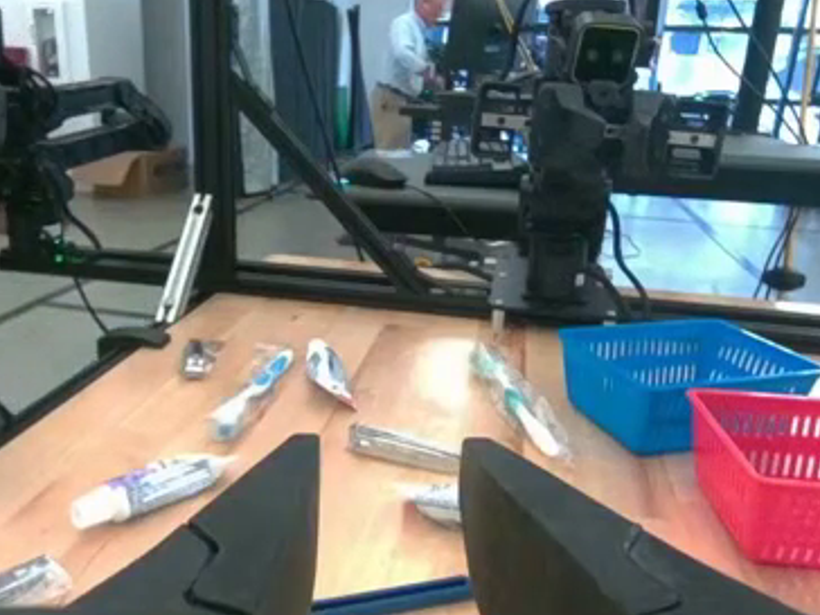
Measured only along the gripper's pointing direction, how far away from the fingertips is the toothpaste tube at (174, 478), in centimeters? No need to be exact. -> 28
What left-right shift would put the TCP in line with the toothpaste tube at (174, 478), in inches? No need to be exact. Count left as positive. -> 4
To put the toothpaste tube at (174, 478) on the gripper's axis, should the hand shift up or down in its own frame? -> down
